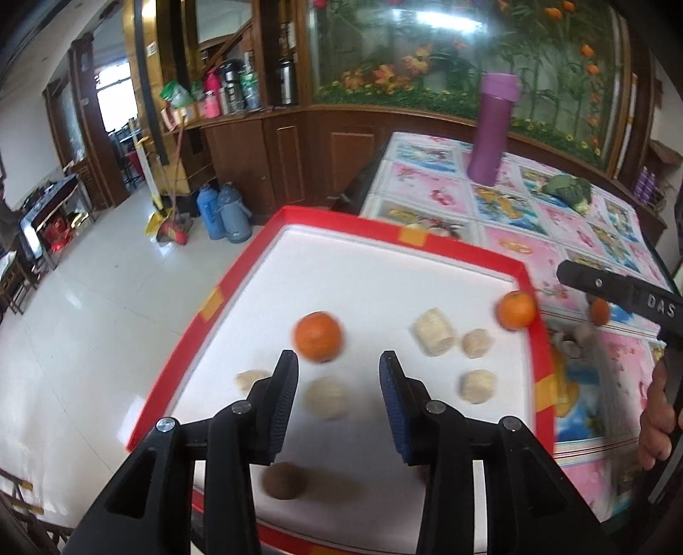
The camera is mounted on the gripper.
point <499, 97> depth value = 11.2 in
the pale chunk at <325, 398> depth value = 6.1 in
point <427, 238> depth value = 9.6 in
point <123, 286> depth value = 53.8 in
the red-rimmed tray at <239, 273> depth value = 8.3 in
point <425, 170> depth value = 16.9 in
